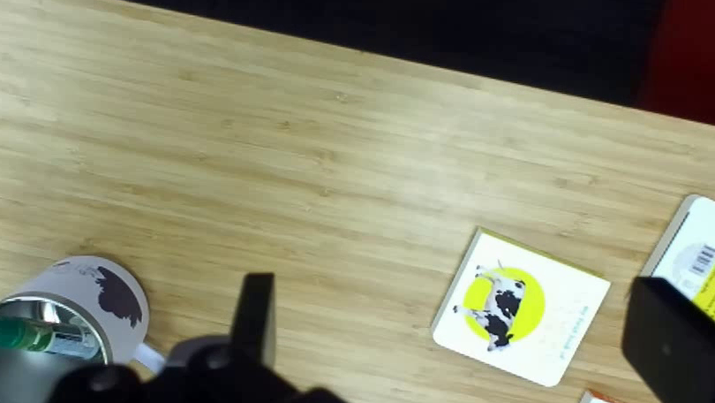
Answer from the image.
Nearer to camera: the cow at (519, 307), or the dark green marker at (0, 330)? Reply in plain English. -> It's the dark green marker.
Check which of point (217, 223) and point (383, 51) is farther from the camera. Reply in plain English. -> That would be point (383, 51).
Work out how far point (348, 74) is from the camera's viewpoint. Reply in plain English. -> The camera is 0.440 m from point (348, 74).
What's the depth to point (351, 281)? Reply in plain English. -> About 0.470 m.
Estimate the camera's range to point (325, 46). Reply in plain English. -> About 0.437 m.
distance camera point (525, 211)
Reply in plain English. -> Point (525, 211) sits about 0.459 m away.
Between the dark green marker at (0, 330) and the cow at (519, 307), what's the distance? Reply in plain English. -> I'd say 0.337 m.
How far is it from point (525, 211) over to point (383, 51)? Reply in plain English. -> Looks like 0.782 m.
